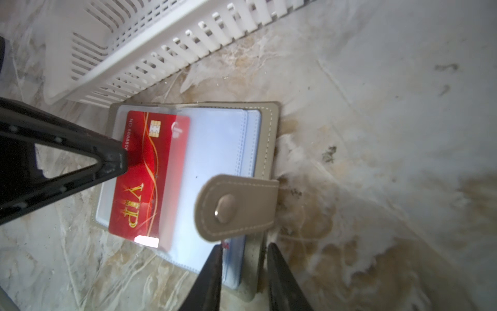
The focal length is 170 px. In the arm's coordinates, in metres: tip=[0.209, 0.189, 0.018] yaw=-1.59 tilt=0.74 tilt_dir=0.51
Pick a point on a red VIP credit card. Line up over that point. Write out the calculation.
Red VIP credit card: pixel (150, 175)
Where the gripper would land: (247, 252)
Error right in the image ≈ -0.072 m
Error up in the image ≈ 0.040 m
Image right, in the arm's axes = (cos(yaw), sin(yaw)) = (cos(-1.59), sin(-1.59)) = (-0.019, -1.000)
Image up, in the arm's axes = (-sin(yaw), cos(yaw)) = (1.000, -0.019)
Move = error right × image right + error up × image up = -0.072 × (-0.019, -1.000) + 0.040 × (1.000, -0.019) = (0.041, 0.071) m
New position = tip + move = (0.209, 0.189) + (0.041, 0.071) = (0.250, 0.260) m
Distance to move = √(0.041² + 0.071²) = 0.082 m
Lined up to begin with (within 0.02 m)? 0.082 ≥ 0.02, so no
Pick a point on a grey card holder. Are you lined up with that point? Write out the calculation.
Grey card holder: pixel (266, 140)
Where the gripper would land: (247, 252)
Error right in the image ≈ 0.011 m
Error up in the image ≈ 0.059 m
Image right, in the arm's axes = (cos(yaw), sin(yaw)) = (cos(-1.59), sin(-1.59)) = (-0.019, -1.000)
Image up, in the arm's axes = (-sin(yaw), cos(yaw)) = (1.000, -0.019)
Move = error right × image right + error up × image up = 0.011 × (-0.019, -1.000) + 0.059 × (1.000, -0.019) = (0.059, -0.012) m
New position = tip + move = (0.209, 0.189) + (0.059, -0.012) = (0.268, 0.177) m
Distance to move = √(0.059² + (-0.012)²) = 0.060 m
Lined up (within 0.02 m)? 0.060 ≥ 0.02, so no
